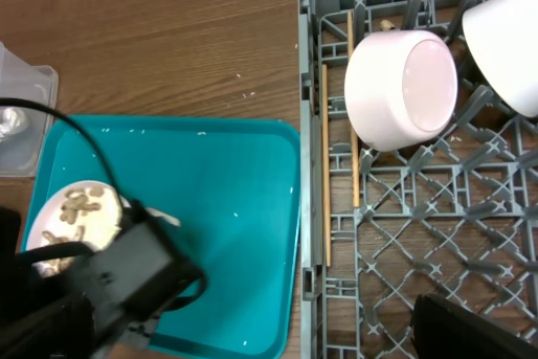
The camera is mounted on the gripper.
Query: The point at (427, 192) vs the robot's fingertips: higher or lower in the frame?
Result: Higher.
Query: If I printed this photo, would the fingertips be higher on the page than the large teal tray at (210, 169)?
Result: No.
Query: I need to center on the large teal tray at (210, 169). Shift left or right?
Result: Left.
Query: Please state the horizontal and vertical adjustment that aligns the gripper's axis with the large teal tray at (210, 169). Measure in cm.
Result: Left: 6.0 centimeters, then down: 9.7 centimeters.
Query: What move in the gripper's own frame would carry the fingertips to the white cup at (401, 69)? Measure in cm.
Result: Right: 12.3 centimeters, then up: 4.3 centimeters, then forward: 22.9 centimeters.
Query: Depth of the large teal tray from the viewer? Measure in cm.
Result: Roughly 45.8 centimeters.
